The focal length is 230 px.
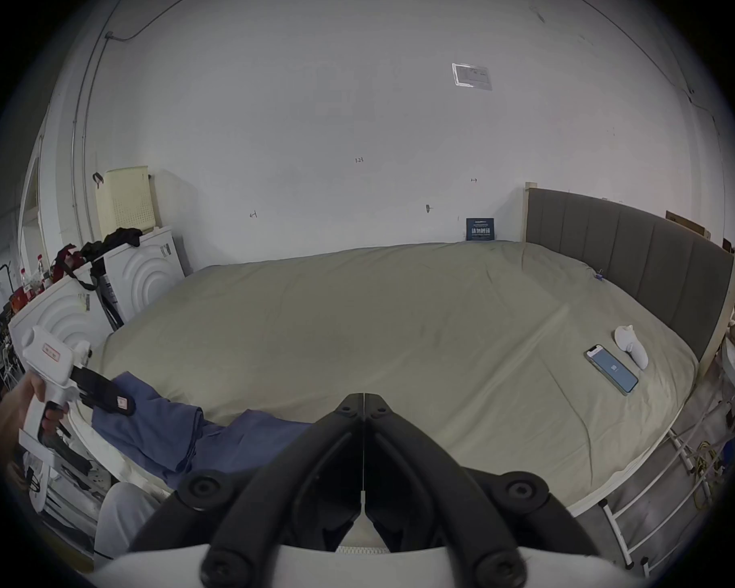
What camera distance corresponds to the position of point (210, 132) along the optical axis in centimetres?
92.7

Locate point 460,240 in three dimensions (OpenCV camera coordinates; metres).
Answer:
(0.523, -0.300, 1.201)

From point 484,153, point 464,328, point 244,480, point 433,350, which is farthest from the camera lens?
point 484,153

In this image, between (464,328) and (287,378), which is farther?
(464,328)

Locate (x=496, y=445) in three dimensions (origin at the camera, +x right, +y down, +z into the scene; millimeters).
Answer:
(175, 206, 234)

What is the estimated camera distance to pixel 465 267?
77.7 cm

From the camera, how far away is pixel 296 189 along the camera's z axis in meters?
1.105

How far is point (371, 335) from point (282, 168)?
1.053 metres

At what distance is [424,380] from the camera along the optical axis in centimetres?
36.6

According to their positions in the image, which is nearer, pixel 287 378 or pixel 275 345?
pixel 287 378

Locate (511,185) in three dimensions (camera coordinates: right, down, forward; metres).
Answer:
(0.813, -0.617, 1.043)

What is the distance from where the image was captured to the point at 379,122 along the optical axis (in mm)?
948

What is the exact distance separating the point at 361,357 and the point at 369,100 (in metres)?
1.196

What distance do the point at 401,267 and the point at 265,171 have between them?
91.8 cm

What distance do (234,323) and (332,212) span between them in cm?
79.6

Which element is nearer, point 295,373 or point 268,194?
point 295,373

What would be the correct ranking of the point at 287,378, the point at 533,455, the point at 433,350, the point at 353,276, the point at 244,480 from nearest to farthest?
the point at 244,480 → the point at 533,455 → the point at 287,378 → the point at 433,350 → the point at 353,276

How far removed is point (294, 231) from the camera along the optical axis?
120.3 centimetres

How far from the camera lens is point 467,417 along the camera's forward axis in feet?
0.937

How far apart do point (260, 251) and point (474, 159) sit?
1318 millimetres

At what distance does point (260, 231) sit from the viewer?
3.948ft

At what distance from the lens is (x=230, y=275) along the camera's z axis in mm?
991

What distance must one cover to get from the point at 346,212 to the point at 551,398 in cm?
114.8
